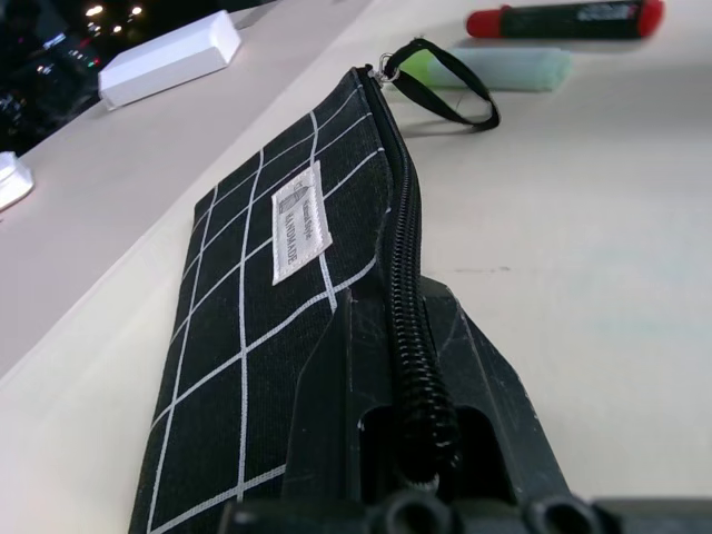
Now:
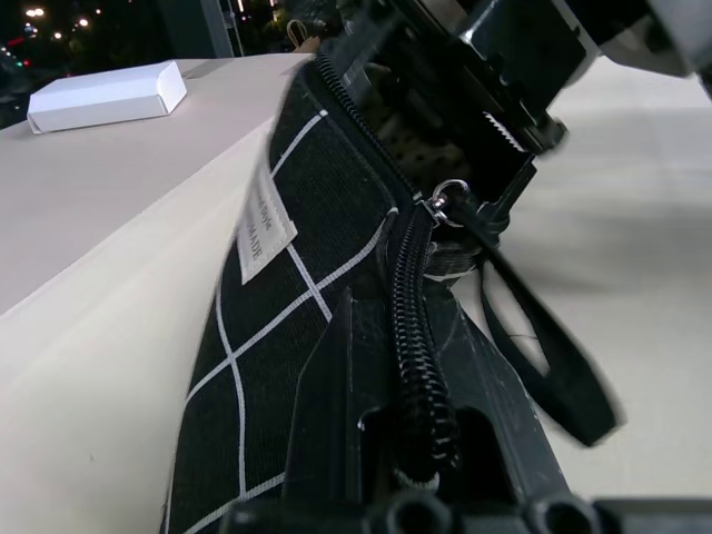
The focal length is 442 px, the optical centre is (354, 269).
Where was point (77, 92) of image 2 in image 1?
[140, 60]
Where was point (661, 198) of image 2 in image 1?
out of view
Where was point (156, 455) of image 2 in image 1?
hidden
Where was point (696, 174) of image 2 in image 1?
out of view
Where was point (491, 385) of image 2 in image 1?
on the gripper
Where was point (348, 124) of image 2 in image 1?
moved
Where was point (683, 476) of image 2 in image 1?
out of view
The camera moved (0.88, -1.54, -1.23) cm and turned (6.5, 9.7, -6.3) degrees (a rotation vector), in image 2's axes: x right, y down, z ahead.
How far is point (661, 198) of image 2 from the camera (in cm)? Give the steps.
In image 1: out of view, so can't triangulate
Estimated depth: about 24.7 cm
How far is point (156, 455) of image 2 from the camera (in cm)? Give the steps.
In image 1: hidden, so can't triangulate
Estimated depth: about 15.9 cm
